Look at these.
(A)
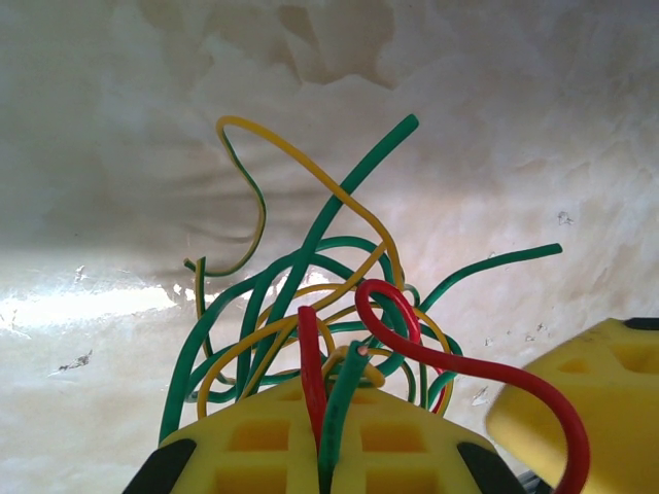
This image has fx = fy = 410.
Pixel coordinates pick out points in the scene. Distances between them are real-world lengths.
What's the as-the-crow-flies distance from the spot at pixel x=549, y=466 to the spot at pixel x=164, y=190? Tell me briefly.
Roughly 11.4 centimetres in a straight line.
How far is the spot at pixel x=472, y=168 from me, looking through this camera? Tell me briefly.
That's 17.0 centimetres.
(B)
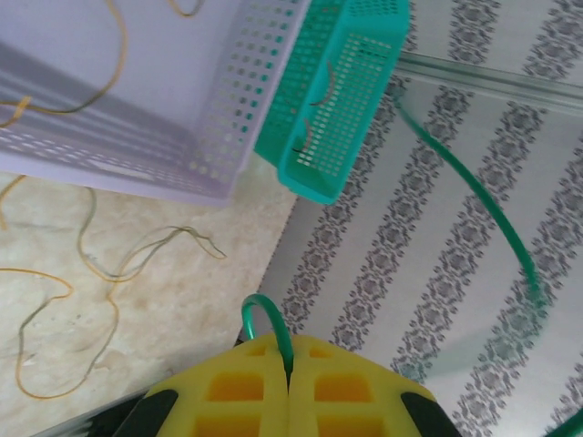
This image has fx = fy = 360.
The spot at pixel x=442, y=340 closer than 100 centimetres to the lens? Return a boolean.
true
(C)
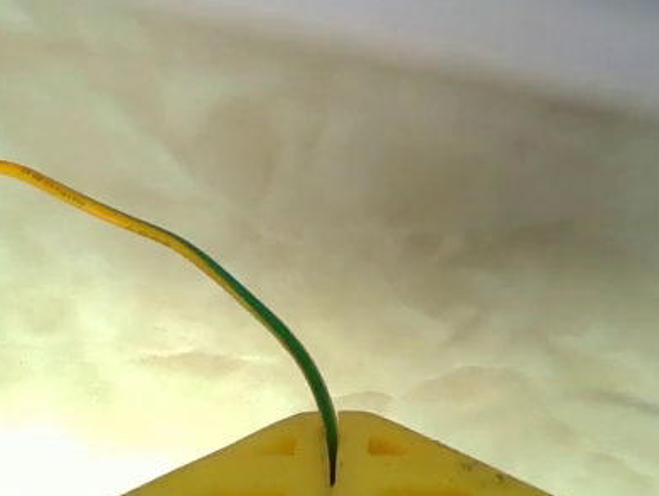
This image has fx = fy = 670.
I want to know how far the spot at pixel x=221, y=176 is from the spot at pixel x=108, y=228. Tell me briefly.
2.9 centimetres
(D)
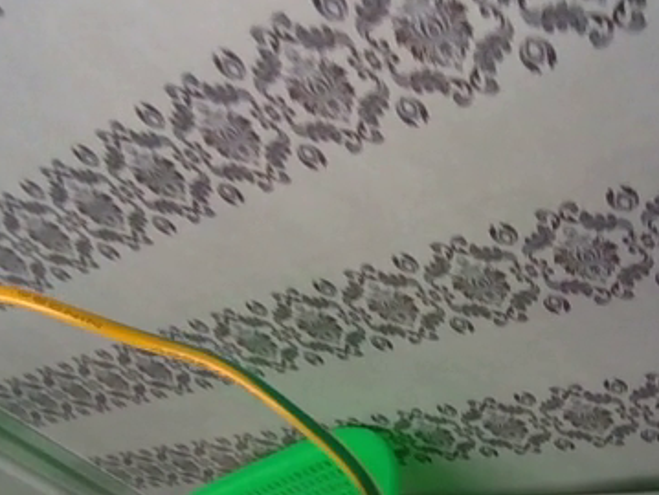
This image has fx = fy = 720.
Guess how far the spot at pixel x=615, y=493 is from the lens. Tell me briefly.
Roughly 48.3 centimetres.
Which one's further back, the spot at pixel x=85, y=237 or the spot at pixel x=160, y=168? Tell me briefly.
The spot at pixel x=85, y=237, by depth.
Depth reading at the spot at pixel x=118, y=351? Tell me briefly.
The spot at pixel x=118, y=351 sits about 56.3 centimetres away.
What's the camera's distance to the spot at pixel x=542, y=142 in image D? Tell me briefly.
Close to 30.0 centimetres.
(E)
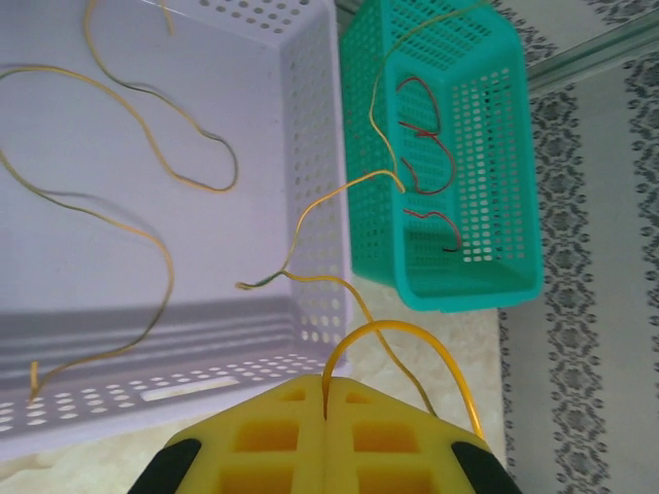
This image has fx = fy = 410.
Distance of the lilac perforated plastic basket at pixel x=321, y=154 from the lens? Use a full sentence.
The camera is 36.1 centimetres from the lilac perforated plastic basket at pixel x=321, y=154.
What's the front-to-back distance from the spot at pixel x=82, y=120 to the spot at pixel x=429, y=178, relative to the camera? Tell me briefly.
Close to 24.0 centimetres.
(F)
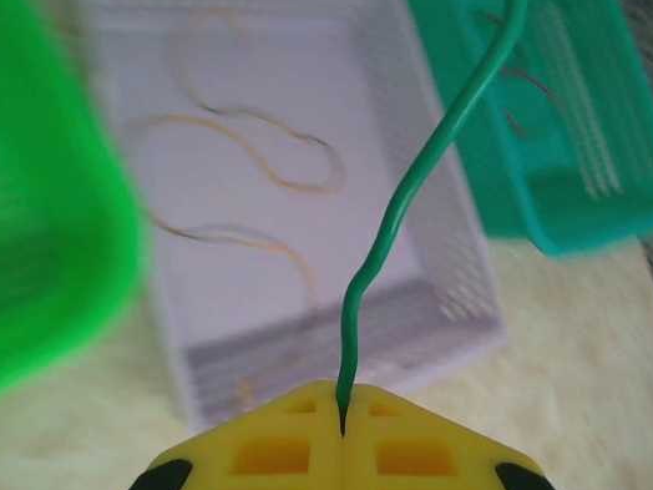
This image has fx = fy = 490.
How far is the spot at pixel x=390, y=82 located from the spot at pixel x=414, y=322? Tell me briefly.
About 21.8 centimetres apart.
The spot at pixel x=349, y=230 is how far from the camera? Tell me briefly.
43.5 centimetres or so.
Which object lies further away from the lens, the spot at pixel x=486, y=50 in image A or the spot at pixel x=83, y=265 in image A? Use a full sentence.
The farther one is the spot at pixel x=486, y=50 in image A.
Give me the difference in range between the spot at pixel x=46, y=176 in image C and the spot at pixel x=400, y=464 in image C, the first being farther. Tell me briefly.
Close to 7.4 centimetres.
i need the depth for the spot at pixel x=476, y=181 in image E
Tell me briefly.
Approximately 54.9 centimetres.
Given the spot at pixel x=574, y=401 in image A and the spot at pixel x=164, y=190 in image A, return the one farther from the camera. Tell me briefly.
Farther: the spot at pixel x=164, y=190 in image A
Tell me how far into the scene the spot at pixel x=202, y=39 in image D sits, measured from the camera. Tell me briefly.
It's roughly 32.1 centimetres from the lens.
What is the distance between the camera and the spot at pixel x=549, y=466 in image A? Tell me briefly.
I'd say 7.8 centimetres.
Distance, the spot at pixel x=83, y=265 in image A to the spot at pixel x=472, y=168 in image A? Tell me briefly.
Best guess: 14.8 centimetres.
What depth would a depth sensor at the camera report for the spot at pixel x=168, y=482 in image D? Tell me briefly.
Around 75.6 centimetres.
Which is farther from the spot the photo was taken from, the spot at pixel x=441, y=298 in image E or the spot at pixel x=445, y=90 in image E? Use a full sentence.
The spot at pixel x=445, y=90 in image E is the farther one.
